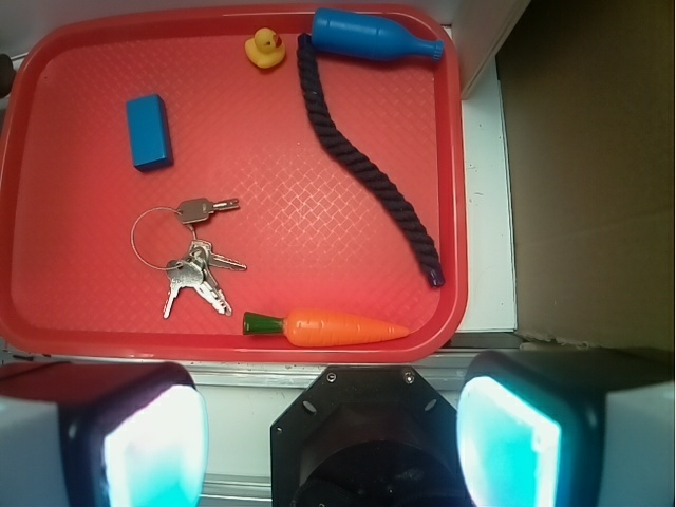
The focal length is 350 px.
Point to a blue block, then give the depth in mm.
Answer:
(149, 131), 268 mm

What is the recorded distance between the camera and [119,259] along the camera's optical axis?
0.269 metres

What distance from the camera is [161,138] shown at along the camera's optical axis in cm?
26.6

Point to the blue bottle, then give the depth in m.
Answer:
[370, 35], 0.254 m

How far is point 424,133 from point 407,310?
13.8 centimetres

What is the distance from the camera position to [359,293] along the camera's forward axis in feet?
0.860

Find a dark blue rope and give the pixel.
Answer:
[354, 158]

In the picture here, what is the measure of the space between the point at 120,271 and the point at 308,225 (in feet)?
0.500

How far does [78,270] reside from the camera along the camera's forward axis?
0.269 meters

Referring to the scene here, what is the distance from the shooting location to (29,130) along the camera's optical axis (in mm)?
281

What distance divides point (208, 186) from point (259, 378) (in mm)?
154

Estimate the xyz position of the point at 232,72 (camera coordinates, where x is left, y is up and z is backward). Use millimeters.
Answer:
(73, 154, -281)

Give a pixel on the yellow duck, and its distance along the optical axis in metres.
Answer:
(264, 49), 0.267 metres

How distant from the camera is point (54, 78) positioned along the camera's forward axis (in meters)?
0.287

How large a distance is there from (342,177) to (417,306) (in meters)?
0.114

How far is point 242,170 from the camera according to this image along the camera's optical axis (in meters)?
0.273

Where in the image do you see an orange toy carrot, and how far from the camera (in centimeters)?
(327, 329), 24.2 centimeters

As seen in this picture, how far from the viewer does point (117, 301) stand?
0.266 meters

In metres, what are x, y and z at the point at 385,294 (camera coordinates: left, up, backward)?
(-0.048, -0.027, -0.262)

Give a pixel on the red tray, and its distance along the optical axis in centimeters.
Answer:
(63,327), 26.6 centimeters
